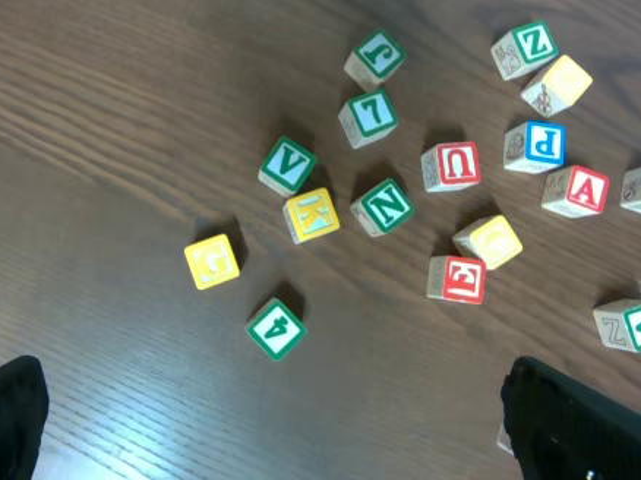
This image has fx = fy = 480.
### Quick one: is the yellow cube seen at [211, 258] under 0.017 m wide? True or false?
False

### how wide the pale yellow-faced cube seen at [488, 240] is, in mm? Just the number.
35

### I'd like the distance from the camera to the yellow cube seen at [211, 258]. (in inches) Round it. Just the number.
13

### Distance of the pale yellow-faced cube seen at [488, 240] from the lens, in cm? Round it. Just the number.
33

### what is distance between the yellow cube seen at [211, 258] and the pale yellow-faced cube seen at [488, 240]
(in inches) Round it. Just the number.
8

